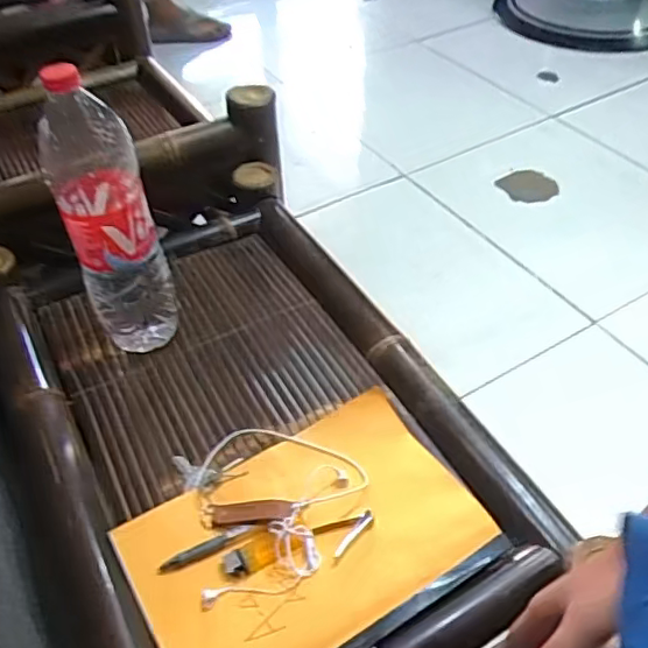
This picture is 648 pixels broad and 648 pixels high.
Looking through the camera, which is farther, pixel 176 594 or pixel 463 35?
pixel 463 35

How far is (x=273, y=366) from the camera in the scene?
0.75 metres

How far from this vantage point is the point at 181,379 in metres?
0.72

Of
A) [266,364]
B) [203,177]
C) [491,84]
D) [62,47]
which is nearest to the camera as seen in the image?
[266,364]

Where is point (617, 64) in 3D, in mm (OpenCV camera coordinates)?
(885, -783, 2006)

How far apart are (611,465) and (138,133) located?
43.09 inches

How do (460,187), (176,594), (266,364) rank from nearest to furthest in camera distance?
(176,594), (266,364), (460,187)

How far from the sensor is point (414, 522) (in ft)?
1.96

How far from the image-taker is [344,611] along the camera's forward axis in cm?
54.8

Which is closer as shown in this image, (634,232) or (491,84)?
(634,232)

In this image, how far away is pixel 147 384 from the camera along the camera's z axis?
0.72 meters

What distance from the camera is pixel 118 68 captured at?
121.3cm

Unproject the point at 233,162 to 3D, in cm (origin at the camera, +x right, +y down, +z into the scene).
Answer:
(-12.6, -22.5, 92.6)

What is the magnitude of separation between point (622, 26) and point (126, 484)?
2207mm

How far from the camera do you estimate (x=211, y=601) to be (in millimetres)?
556

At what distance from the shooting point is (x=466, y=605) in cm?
55.7

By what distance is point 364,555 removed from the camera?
57.9 centimetres

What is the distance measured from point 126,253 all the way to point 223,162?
30.4cm

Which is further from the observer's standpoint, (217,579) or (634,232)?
(634,232)

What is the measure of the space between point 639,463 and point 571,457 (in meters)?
0.13

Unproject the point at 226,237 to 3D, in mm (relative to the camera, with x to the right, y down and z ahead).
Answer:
(-130, -116, 890)

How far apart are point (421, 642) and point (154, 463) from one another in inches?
11.73

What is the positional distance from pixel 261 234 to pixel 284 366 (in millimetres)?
249
